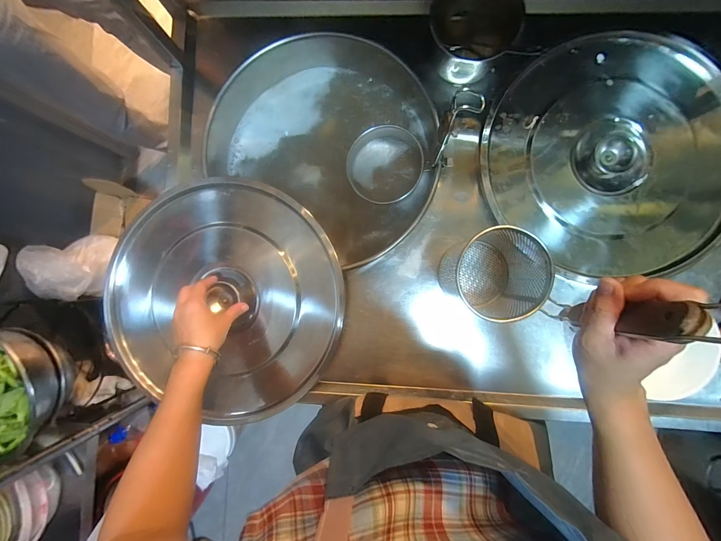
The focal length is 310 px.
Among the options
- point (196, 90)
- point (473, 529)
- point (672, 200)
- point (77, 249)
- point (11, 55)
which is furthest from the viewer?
point (77, 249)

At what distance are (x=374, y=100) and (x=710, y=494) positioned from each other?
1.514 m

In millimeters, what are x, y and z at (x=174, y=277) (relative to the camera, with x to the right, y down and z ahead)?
(-319, 12, 529)

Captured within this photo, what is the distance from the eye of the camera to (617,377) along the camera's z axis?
24.7 centimetres

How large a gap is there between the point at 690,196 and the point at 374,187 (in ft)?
1.622

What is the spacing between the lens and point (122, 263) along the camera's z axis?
0.532 meters

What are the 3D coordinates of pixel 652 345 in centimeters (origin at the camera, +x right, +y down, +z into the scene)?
(21.2, 5.4, 22.4)

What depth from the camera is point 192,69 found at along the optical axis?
1.749 ft

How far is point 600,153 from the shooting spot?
1.570ft

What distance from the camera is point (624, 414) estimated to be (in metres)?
0.264

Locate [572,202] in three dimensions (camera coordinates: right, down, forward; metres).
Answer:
(0.342, -0.110, 0.499)

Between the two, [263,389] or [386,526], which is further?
[263,389]

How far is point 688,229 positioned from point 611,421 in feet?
1.324

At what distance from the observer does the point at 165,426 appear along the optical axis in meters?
0.353

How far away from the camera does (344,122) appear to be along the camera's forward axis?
598mm

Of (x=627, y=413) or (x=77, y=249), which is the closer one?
(x=627, y=413)

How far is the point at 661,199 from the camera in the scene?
484 mm

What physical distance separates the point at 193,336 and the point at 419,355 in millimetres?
343

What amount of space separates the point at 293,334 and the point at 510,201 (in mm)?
416

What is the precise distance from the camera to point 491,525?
239mm

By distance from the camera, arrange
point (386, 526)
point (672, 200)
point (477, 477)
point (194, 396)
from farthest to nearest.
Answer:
point (672, 200)
point (194, 396)
point (477, 477)
point (386, 526)

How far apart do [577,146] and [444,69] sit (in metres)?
0.251
